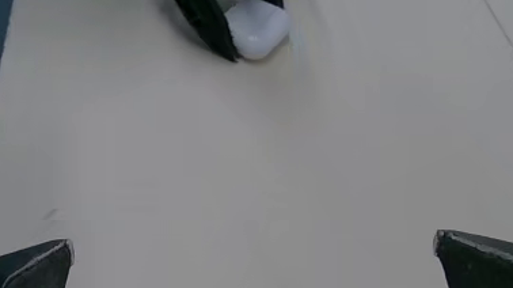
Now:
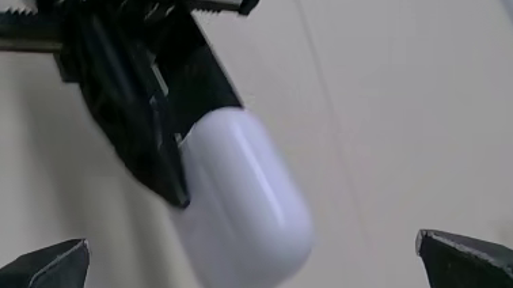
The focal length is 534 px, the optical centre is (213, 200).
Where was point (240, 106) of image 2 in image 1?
moved
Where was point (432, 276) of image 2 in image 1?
on the gripper
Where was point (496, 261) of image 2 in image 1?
on the gripper
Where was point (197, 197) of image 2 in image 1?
moved
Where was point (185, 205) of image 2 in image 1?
moved
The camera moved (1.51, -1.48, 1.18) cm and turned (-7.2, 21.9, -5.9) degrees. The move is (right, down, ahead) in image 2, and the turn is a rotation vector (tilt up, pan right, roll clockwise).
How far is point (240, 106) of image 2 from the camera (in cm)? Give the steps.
In image 1: it moved, so can't triangulate
Estimated depth ≈ 17.5 cm
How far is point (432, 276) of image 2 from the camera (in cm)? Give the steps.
In image 1: it moves with the camera, so can't triangulate
Estimated depth ≈ 9.8 cm
